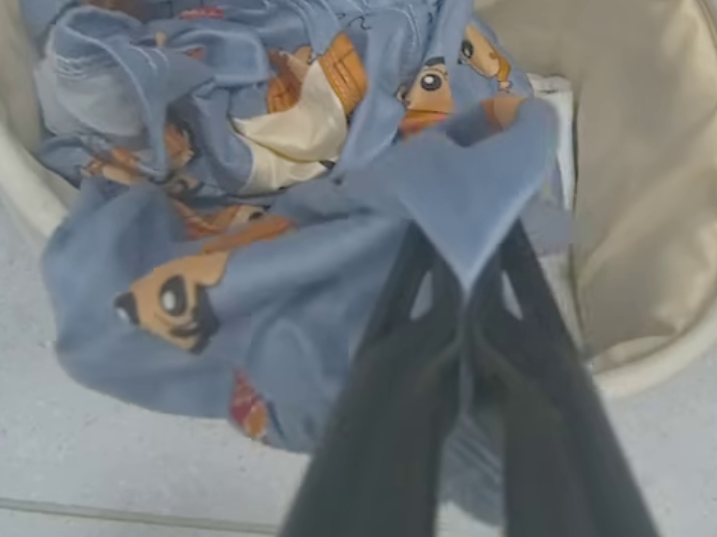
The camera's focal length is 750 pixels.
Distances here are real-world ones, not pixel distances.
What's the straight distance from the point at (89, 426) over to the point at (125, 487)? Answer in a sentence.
The real-world distance between the point at (89, 426) and the point at (125, 487) is approximately 3.8 cm.

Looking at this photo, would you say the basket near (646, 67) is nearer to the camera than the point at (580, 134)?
yes

